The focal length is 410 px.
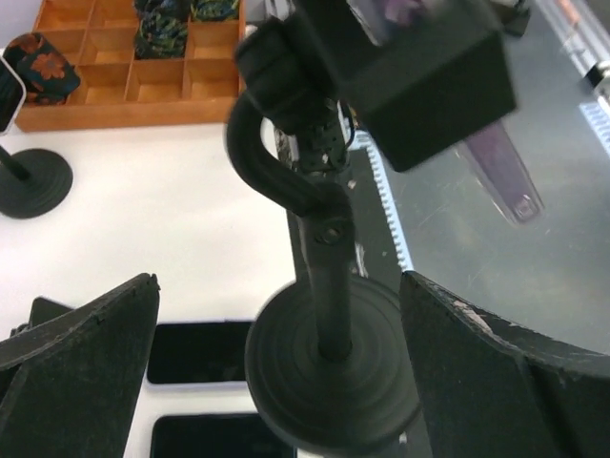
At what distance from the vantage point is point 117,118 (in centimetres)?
60.0

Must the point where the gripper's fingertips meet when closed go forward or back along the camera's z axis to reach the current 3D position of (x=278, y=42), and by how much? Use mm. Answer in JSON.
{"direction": "back", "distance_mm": 35}

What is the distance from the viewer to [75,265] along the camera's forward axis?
0.511 meters

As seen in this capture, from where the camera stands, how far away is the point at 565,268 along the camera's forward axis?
53.7 centimetres

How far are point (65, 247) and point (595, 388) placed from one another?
0.584m

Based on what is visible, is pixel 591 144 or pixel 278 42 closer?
pixel 278 42

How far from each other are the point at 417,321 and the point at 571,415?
67 mm

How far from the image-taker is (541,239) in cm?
55.6

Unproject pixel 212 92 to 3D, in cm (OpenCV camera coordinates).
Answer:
(-15.0, -21.9, 65.2)

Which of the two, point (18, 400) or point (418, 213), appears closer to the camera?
point (18, 400)

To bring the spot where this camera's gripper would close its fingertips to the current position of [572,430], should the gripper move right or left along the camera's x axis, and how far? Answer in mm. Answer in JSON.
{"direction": "right", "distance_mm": 50}

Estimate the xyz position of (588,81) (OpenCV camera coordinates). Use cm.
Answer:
(46.5, -24.2, 69.8)

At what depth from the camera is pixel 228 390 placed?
17.80 inches

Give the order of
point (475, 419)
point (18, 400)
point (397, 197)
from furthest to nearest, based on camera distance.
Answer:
point (397, 197) → point (475, 419) → point (18, 400)

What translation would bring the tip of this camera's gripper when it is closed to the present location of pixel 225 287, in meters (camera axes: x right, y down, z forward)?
(-0.089, 0.054, 0.359)

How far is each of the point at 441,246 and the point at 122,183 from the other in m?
0.445

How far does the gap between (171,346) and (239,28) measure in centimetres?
50.3

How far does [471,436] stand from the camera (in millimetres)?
95

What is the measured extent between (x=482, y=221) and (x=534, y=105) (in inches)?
9.77

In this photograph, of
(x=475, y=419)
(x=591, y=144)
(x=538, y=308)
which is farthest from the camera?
(x=591, y=144)

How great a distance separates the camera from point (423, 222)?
0.560m

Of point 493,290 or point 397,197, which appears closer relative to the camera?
point 493,290

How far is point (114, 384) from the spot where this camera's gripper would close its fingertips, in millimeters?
63

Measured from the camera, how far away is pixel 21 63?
54.2 centimetres

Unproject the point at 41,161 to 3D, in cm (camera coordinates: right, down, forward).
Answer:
(-37.5, -9.6, 56.2)

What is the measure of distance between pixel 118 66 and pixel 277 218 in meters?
0.351

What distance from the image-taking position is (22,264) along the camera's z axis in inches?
20.00
